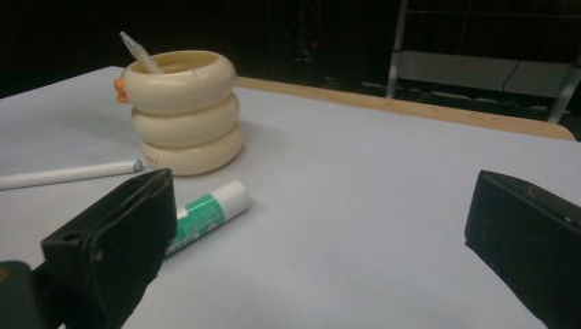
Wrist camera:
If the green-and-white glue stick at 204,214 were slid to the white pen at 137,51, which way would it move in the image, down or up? Up.
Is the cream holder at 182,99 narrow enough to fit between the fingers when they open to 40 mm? No.
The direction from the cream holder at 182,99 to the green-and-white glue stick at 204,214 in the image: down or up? Down.
